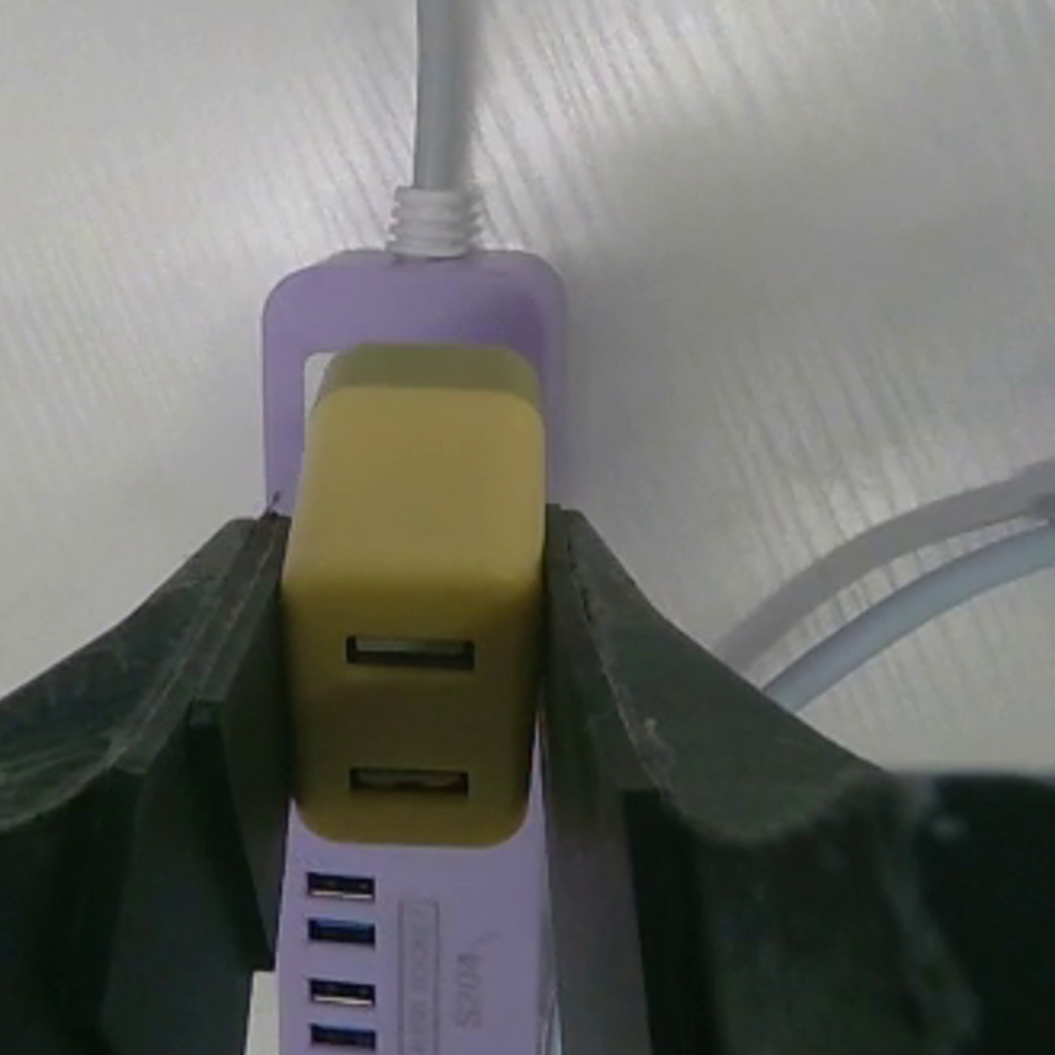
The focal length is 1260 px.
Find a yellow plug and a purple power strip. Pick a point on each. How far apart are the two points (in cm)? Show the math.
Yellow plug: at (412, 582), depth ≈ 11.6 cm
Purple power strip: at (412, 944), depth ≈ 22.7 cm
Gap in the image plane ≈ 8.3 cm
Depth gap = 22.7 - 11.6 = 11.1 cm
Total distance = sqrt(gap in the image plane^2 + depth gap^2) = sqrt(8.3^2 + 11.1^2) = 13.9 cm
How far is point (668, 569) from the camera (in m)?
0.24
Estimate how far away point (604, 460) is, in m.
0.23
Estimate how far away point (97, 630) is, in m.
0.26
